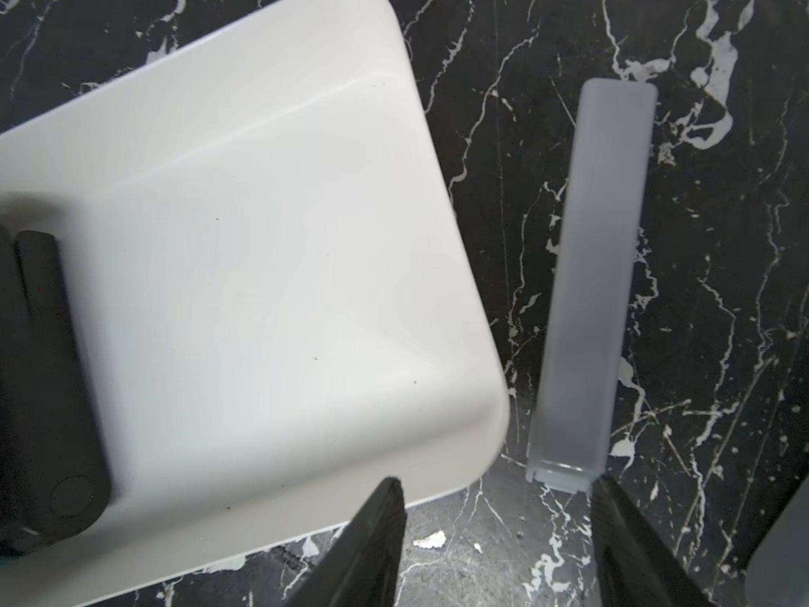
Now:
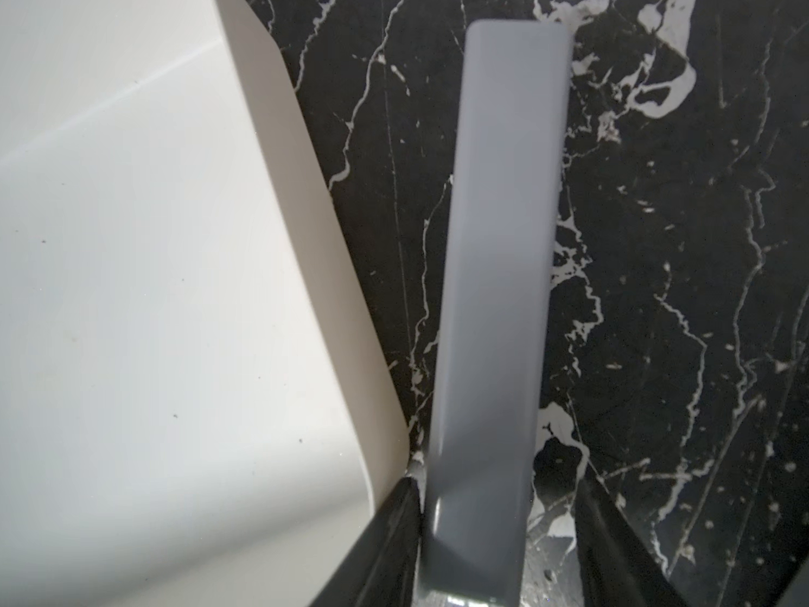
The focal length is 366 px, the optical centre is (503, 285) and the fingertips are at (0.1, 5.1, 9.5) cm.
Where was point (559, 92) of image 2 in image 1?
[646, 129]
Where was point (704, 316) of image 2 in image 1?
[734, 295]
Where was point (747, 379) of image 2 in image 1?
[766, 343]
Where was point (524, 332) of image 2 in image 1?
[617, 288]
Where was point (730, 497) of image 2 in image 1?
[750, 430]
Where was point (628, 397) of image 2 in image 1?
[675, 352]
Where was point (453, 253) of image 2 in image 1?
[569, 232]
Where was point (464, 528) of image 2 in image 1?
[569, 409]
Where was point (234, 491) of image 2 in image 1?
[363, 416]
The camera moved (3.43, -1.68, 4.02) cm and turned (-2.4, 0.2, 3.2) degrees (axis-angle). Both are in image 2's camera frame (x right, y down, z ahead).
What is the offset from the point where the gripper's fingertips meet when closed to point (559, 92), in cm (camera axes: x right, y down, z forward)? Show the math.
In image 1: (646, 129)
Lens distortion: small
Corrected for the turn = (646, 129) rotated by (2.4, -0.2, -3.2) degrees = (638, 103)
Parallax in x = 638 - 559 = 79 px
Pixels from centre = 638 - 503 = 135 px
Depth = (focal length · move right - pixels from centre · move ahead) / parallax = (366 · 3.43 - 135 · 4.02) / 79 = (1255.38 - 542.7) / 79 = 712.68 / 79 = 9.0 cm
Right of the camera ≈ 1.4 cm
Down from the camera ≈ -4.5 cm
From the fingertips = (right, down, depth) - fingertips = (1.4, -4.5, 9.0) - (0.1, 5.1, 9.5) = (1.3, -9.6, -0.5) cm
If I closed now, would that point be between the fingertips? no
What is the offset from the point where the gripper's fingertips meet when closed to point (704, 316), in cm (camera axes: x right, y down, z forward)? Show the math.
In image 1: (734, 295)
Lens distortion: small
Corrected for the turn = (734, 295) rotated by (2.4, -0.2, -3.2) degrees = (732, 267)
Parallax in y = 267 - 316 = -49 px
Pixels from centre = 267 - 285 = -18 px
Depth = (focal length · move down - pixels from centre · move ahead) / parallax = (366 · (-1.68) - (-18) · 4.02) / (-49) = (-614.88 - (-72.36)) / (-49) = -542.52 / (-49) = 11.1 cm
Right of the camera = (x - centre x) · depth / focal length = (704 - 503) · 11.1 / 366 = 6.1 cm
Down from the camera = (y - centre y) · depth / focal length = (316 - 285) · 11.1 / 366 = 0.9 cm
From the fingertips = (right, down, depth) - fingertips = (6.1, 0.9, 11.1) - (0.1, 5.1, 9.5) = (6.0, -4.2, 1.6) cm
If I closed now, would that point be between the fingertips? no
